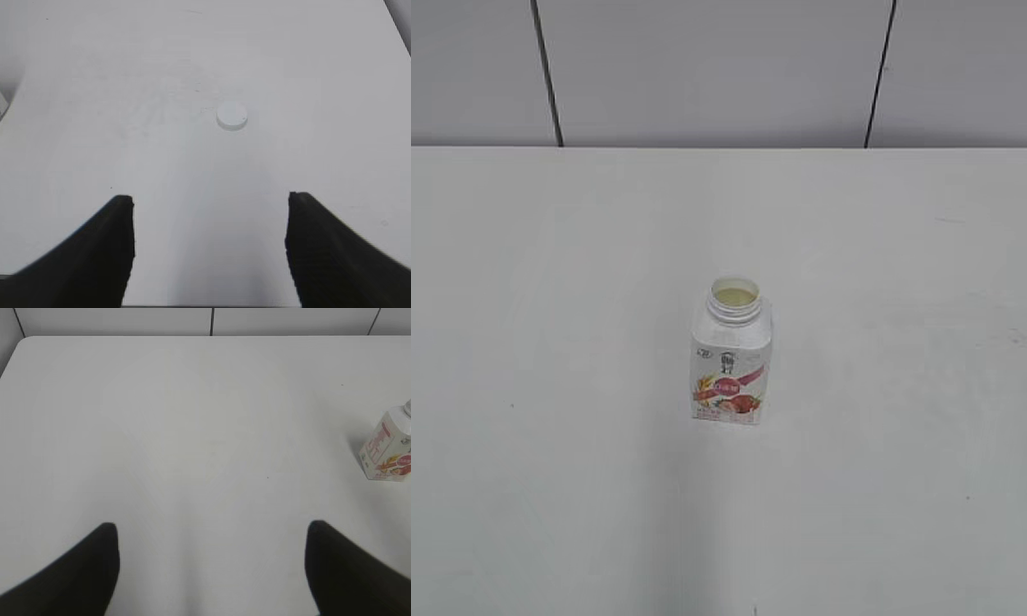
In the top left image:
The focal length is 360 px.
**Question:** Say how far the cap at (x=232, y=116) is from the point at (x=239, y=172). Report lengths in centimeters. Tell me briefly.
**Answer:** Approximately 8.1 cm.

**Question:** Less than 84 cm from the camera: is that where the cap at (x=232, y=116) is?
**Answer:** yes

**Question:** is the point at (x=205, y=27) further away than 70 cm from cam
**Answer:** no

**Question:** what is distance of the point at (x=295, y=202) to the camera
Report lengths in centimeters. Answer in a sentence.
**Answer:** The depth is 10.9 cm.

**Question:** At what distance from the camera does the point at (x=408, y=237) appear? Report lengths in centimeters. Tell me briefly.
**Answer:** 36.2 cm from the camera.

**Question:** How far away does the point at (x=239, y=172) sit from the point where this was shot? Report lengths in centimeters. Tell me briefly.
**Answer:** About 40.4 cm.

